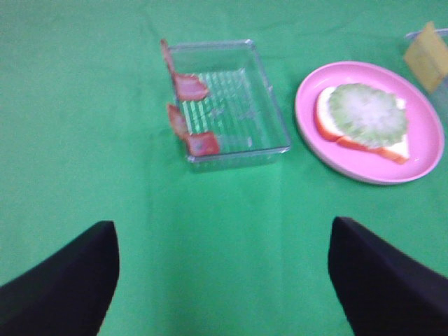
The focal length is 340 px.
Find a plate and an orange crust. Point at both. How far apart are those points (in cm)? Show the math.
Plate: at (366, 167), depth ≈ 47.8 cm
Orange crust: at (344, 141), depth ≈ 48.2 cm
Difference across the image ≈ 4.6 cm
Depth difference = 48.2 - 47.8 = 0.4 cm
Straight-line distance = sqrt(difference across the image^2 + depth difference^2) = sqrt(4.6^2 + 0.4^2) = 4.6 cm
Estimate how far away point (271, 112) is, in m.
0.463
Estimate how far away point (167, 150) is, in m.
0.458
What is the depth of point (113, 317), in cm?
35.6
